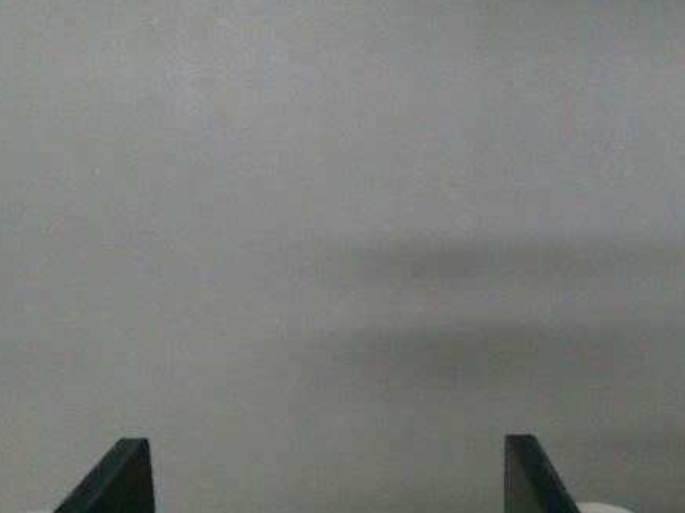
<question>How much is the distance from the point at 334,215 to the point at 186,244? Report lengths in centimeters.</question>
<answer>11.8cm</answer>
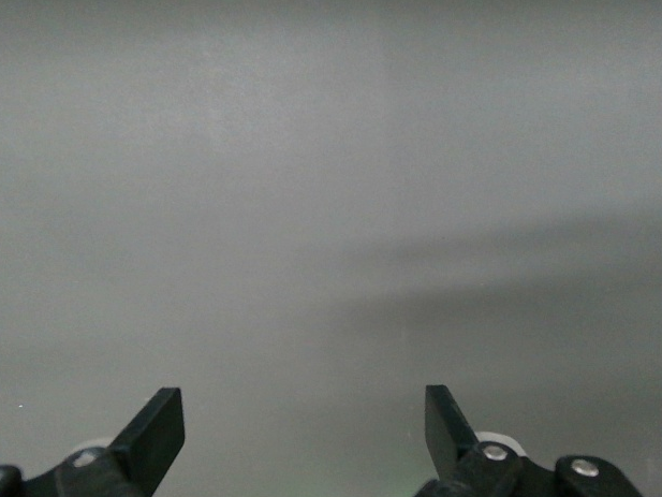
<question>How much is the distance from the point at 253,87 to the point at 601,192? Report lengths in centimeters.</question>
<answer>45.9cm</answer>
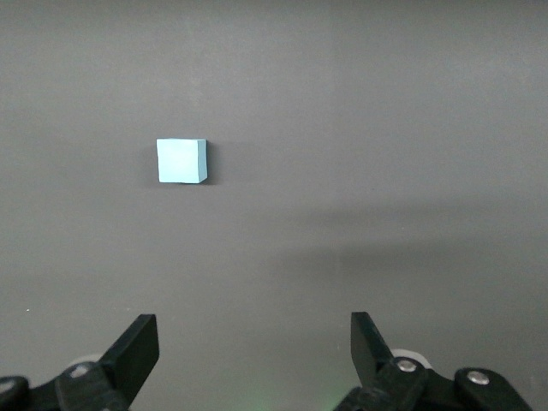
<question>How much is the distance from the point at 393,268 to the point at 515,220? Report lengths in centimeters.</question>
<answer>21.4cm</answer>
